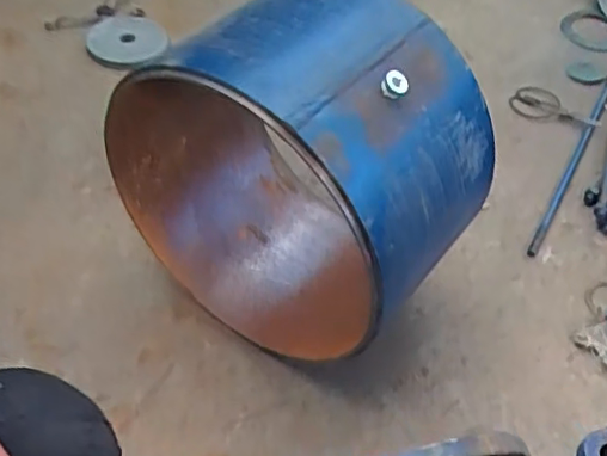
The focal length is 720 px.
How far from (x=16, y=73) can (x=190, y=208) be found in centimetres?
49.7

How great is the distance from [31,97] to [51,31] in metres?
0.166

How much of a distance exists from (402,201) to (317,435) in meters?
0.330

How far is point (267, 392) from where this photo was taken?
0.931 meters

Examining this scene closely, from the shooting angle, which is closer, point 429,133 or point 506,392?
point 429,133

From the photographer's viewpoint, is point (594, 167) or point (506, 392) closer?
point (506, 392)

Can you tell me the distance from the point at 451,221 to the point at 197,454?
0.415 metres

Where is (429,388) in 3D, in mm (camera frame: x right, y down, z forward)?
(171, 218, 961)

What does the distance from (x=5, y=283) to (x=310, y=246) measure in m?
0.429

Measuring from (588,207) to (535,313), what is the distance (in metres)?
0.252

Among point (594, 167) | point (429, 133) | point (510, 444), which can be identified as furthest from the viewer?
point (594, 167)

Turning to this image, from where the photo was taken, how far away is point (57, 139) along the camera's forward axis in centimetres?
117.7

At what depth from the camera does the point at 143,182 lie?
951 millimetres

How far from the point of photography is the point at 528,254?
114.3cm

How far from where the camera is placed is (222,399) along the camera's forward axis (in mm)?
925

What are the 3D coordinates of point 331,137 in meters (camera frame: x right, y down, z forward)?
(0.027, -0.087, 0.697)

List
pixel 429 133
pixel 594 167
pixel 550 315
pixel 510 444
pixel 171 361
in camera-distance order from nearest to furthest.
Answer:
pixel 510 444 → pixel 429 133 → pixel 171 361 → pixel 550 315 → pixel 594 167

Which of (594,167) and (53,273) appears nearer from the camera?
(53,273)

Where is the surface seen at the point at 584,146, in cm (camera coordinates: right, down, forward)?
(53.9, -15.7, 136.2)

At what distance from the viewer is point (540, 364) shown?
1010mm

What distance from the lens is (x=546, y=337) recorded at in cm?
103.9

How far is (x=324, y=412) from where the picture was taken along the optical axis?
918mm

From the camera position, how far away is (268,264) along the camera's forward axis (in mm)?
1055
